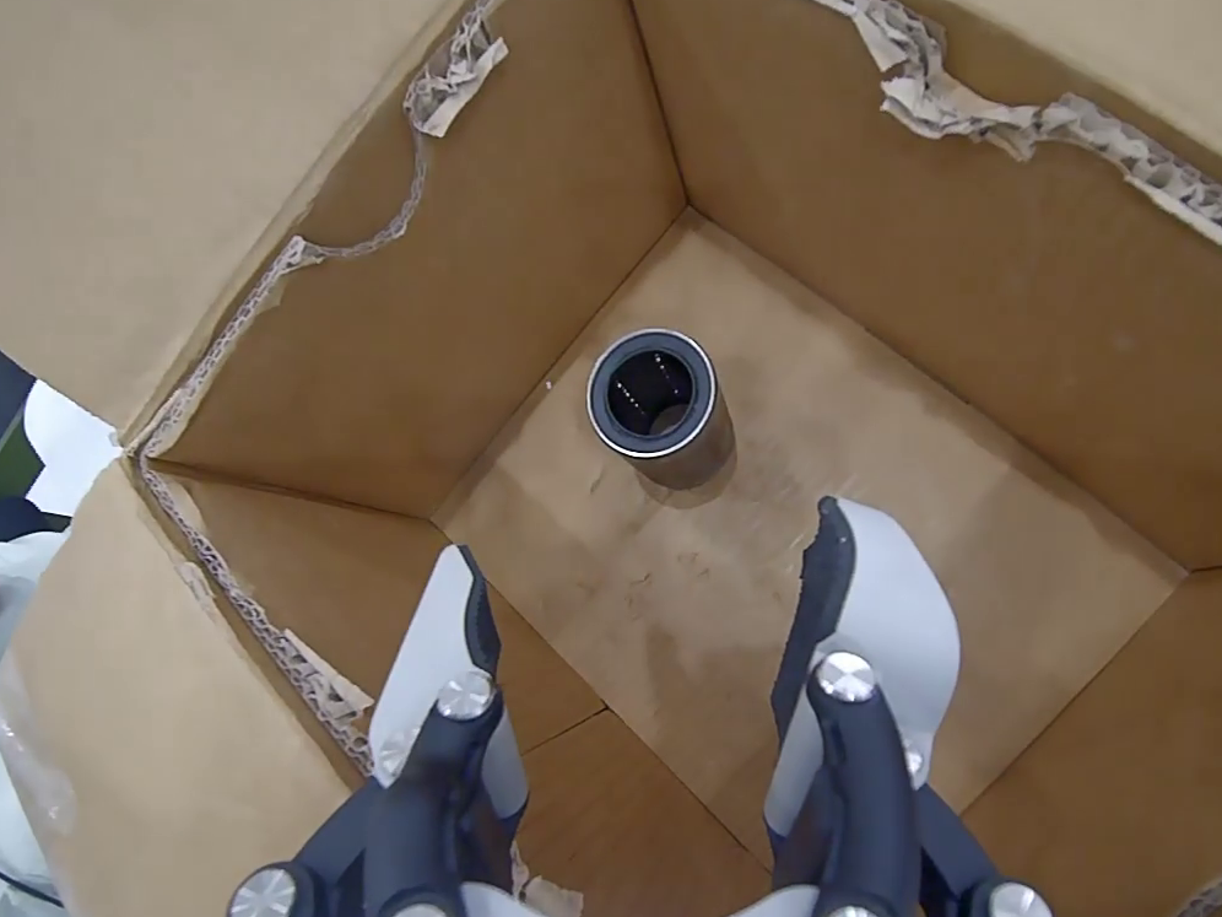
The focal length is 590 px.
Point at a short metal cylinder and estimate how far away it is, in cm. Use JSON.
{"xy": [653, 397], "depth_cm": 26.5}
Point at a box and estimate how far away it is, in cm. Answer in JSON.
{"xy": [1061, 248], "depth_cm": 15.0}
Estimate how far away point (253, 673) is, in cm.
15.0
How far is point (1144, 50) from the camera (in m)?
0.110
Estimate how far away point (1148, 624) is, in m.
0.231
